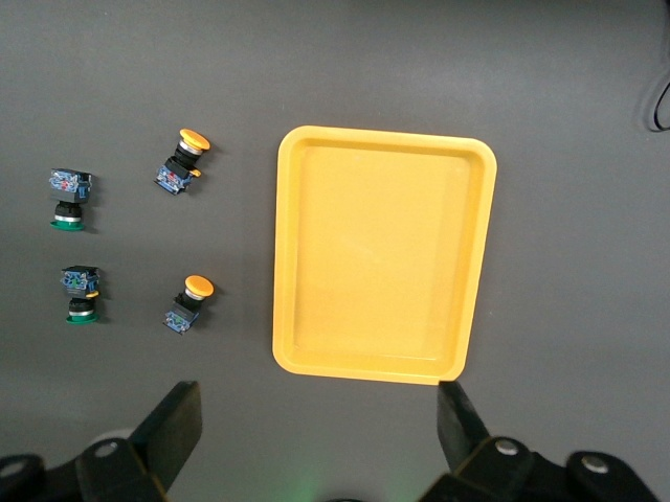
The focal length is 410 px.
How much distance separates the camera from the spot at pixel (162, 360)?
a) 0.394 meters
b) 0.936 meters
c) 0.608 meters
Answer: c)
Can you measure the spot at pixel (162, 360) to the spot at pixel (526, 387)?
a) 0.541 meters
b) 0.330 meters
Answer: a)
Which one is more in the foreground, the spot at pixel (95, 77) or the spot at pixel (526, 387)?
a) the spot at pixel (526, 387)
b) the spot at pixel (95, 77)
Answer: b)
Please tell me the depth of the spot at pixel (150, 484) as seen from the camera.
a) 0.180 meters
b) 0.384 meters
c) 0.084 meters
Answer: c)
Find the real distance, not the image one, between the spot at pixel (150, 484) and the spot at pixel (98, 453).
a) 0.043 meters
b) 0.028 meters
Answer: b)
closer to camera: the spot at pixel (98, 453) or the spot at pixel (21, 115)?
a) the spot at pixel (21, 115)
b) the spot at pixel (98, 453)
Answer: b)
